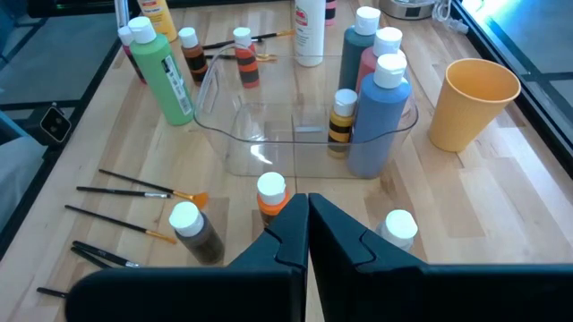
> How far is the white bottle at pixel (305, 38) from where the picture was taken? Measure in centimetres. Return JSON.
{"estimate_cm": 49.9}
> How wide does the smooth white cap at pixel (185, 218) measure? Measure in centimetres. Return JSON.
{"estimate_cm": 3.1}
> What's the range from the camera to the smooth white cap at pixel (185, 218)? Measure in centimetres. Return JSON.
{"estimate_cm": 26.2}
